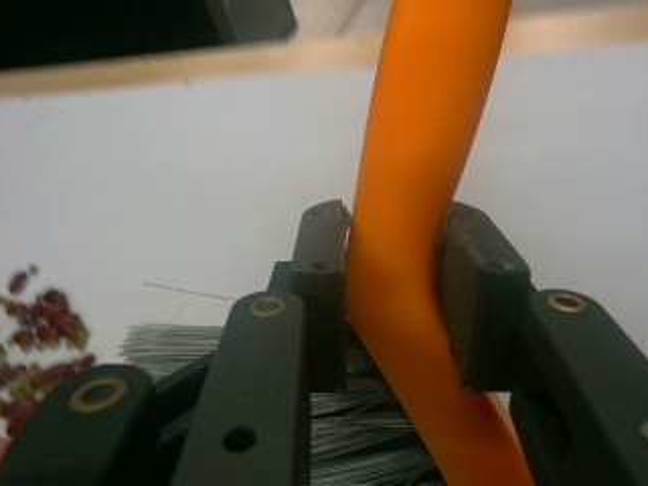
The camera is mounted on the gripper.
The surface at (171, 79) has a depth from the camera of 0.448 meters.
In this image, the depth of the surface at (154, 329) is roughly 0.217 meters.
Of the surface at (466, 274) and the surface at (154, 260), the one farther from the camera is the surface at (154, 260).
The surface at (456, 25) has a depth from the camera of 0.077 meters.
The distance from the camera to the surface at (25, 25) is 1.268 meters.
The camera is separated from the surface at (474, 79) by 0.080 meters.
